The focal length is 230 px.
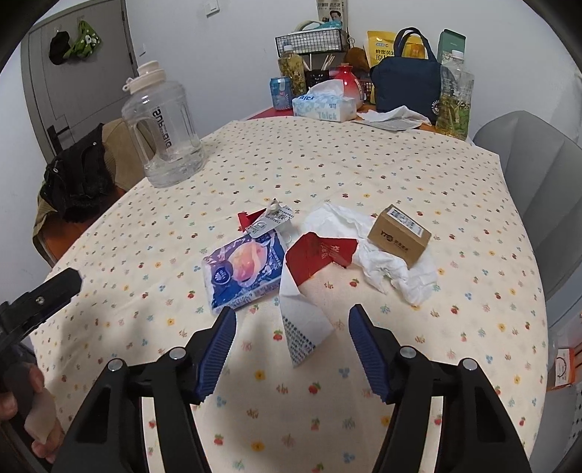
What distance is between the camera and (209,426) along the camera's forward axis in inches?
4.06

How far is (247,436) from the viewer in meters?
0.099

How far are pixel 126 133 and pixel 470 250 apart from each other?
767mm

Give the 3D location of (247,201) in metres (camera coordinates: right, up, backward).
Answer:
(-0.053, 0.043, -0.276)

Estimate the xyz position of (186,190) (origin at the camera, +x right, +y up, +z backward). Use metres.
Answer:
(-0.163, 0.074, -0.328)

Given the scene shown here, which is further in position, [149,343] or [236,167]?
[236,167]

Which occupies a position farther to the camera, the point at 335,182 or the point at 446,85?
the point at 446,85

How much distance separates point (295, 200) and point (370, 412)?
0.225 m

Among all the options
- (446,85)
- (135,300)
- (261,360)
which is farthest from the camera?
(446,85)

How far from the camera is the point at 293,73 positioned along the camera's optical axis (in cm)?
63.1

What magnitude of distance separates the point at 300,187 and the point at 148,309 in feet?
0.734

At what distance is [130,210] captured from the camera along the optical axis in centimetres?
32.3

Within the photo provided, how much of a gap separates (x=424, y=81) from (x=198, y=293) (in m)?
0.659

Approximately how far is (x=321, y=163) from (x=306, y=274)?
20.3 centimetres

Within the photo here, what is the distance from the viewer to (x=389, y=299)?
6.27 inches

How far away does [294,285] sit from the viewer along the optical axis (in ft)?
0.439

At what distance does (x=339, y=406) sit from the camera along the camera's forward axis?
0.109 m

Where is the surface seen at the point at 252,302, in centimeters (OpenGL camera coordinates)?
(-3.0, -5.2, -17.3)

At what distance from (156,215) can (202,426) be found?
28.1 centimetres

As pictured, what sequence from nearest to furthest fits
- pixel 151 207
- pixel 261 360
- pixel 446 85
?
pixel 261 360 < pixel 151 207 < pixel 446 85

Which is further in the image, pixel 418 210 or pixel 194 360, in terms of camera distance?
pixel 418 210

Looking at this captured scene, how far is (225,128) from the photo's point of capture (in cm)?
55.6

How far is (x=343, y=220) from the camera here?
0.208m
